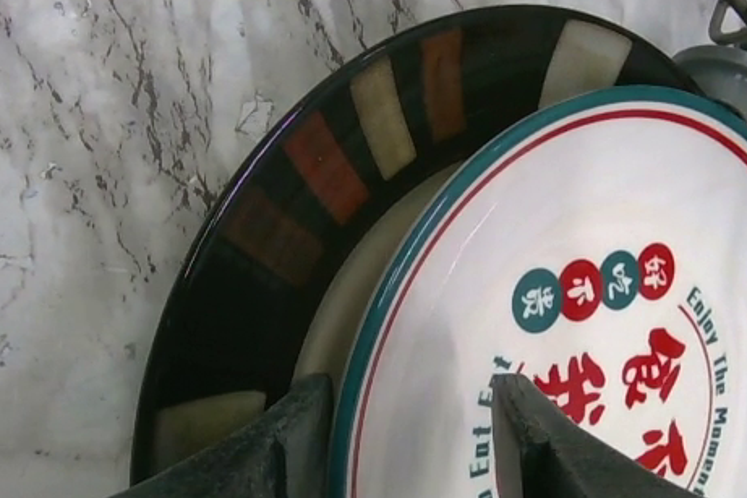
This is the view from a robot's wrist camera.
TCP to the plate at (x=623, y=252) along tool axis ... 45 mm.
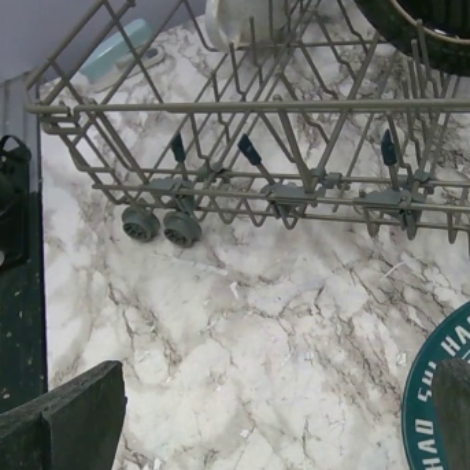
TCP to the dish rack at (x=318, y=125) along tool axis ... 399 mm.
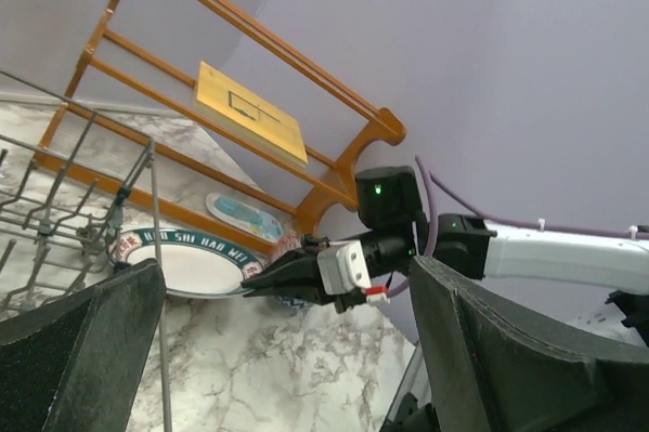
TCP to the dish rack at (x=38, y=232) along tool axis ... 186 mm.
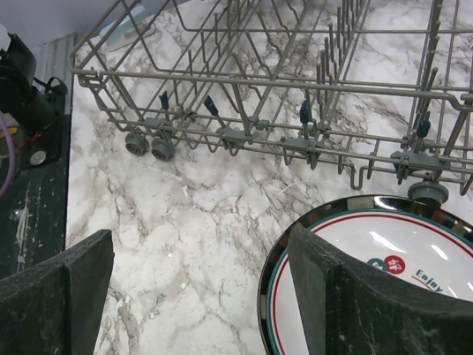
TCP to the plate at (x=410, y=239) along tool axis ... 89 mm.
